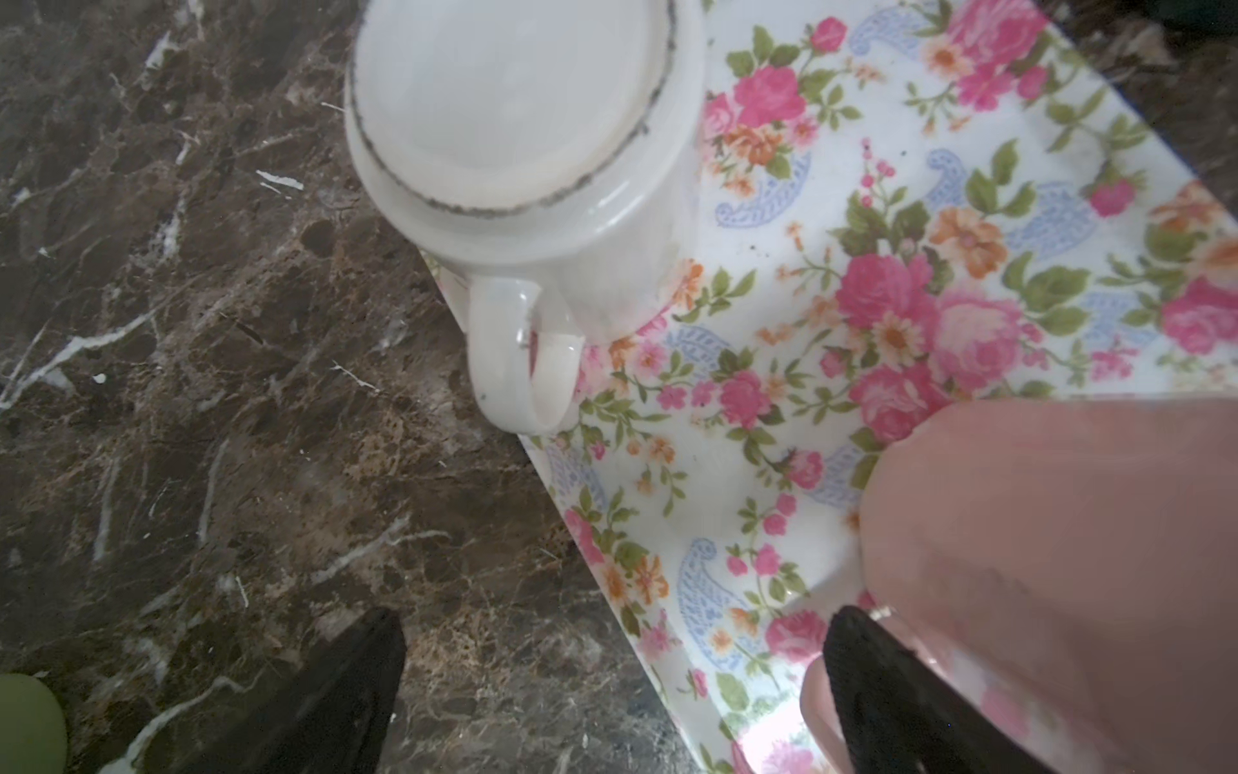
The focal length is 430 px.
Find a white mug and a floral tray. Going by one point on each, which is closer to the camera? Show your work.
White mug: at (522, 117), depth ≈ 8.6 cm
Floral tray: at (961, 237), depth ≈ 14.8 cm
Compare the depths: 8.6 < 14.8
Closer to the camera: white mug
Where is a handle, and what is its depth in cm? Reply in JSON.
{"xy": [522, 382], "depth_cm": 10.3}
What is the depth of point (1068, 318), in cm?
14.1
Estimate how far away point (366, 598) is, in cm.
17.0
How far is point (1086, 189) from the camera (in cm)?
14.5
